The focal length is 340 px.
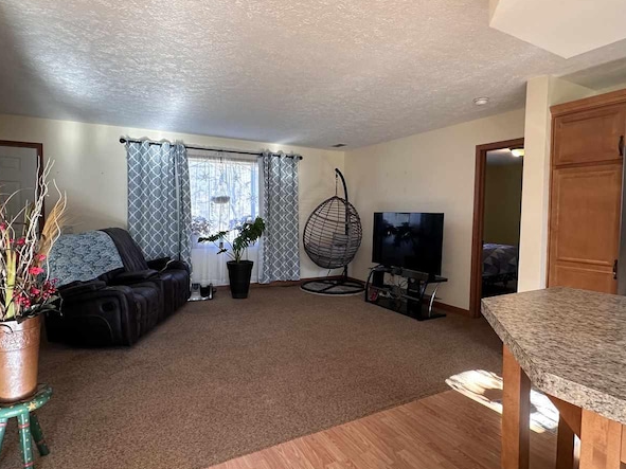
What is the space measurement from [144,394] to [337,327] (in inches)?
78.8

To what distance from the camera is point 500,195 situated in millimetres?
7707

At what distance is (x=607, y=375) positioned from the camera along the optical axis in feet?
2.26

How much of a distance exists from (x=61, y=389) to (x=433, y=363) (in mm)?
2799

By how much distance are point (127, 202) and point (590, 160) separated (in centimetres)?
518

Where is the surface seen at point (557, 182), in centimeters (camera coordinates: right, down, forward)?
(193, -41, 272)

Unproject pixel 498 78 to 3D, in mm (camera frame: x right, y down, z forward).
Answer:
(1543, -1297, 2861)

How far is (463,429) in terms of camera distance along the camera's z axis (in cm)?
203

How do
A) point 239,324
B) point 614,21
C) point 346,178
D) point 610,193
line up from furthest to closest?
1. point 346,178
2. point 239,324
3. point 610,193
4. point 614,21

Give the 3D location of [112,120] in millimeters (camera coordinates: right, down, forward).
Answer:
(-2573, -1472, 4390)

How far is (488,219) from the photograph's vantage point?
770 cm

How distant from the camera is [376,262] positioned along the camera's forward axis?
5.12 metres

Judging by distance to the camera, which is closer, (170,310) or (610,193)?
(610,193)

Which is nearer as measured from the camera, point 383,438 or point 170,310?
point 383,438

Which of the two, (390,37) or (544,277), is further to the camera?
(544,277)

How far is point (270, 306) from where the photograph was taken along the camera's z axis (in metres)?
4.62

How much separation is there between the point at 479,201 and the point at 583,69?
1.71 m

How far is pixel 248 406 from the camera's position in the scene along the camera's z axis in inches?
88.0

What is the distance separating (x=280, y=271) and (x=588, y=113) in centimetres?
445

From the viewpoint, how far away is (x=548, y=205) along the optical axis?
2.79 meters

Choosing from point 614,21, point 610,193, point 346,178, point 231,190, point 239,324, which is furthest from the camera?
point 346,178

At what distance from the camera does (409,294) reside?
4356mm

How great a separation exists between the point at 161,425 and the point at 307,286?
12.6 feet
